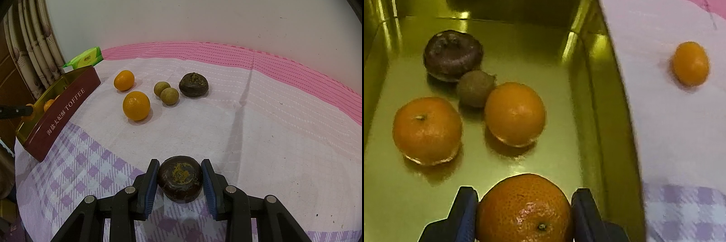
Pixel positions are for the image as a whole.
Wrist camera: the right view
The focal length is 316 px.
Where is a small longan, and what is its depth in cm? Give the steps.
Location: (475, 89)
Edge pixels: (465, 105), (482, 71)
Size in the image = √((482 - 465)² + (105 - 71)²) = 38 px
Physical size ≈ 2.5 cm
Depth = focal length · physical size / size in the image = 316 · 2.5 / 38 = 20.8 cm
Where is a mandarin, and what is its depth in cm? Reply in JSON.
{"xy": [525, 221], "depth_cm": 9.8}
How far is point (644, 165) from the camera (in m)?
0.212
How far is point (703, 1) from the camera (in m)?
0.346
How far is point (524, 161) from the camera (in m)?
0.202
